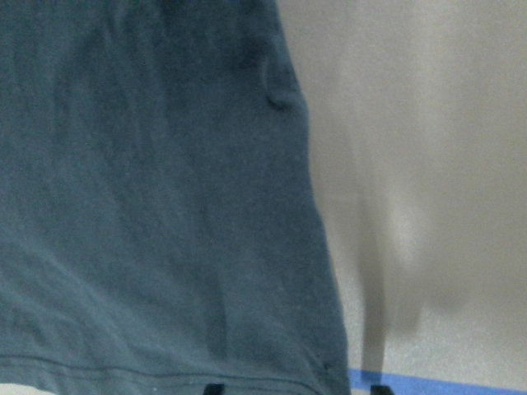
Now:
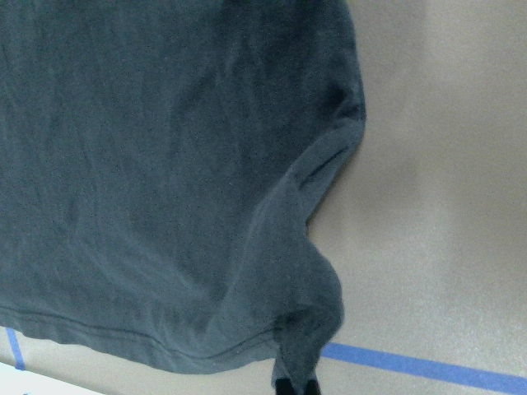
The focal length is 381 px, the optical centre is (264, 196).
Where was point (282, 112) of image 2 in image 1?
[189, 79]
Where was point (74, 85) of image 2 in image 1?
out of view
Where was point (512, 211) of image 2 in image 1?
[472, 196]
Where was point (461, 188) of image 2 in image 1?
[411, 169]
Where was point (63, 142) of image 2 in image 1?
out of view
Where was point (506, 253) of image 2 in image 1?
[466, 247]
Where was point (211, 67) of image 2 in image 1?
[97, 23]
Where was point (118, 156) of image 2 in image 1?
out of view
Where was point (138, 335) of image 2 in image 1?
[43, 361]
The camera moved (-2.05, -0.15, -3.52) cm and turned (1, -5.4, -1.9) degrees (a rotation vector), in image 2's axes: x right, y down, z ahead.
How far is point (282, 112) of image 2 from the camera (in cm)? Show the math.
Match in image 1: (189, 79)
Lens distortion: small
Without the rotation = (189, 79) rotated by (-1, 5.4, 1.9) degrees = (230, 86)
Parallax in x = 230 - 282 = -52 px
Pixels from centre = 230 - 264 = -34 px
Depth = (focal length × move right - pixels from centre × move ahead) / parallax = (381 × (-2.05) - (-34) × (-3.52)) / (-52) = (-781.05 - 119.68) / (-52) = -900.73 / (-52) = 17.3 cm
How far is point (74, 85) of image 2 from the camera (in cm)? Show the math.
Match in image 1: out of view, so can't triangulate
Depth ≈ 21.4 cm
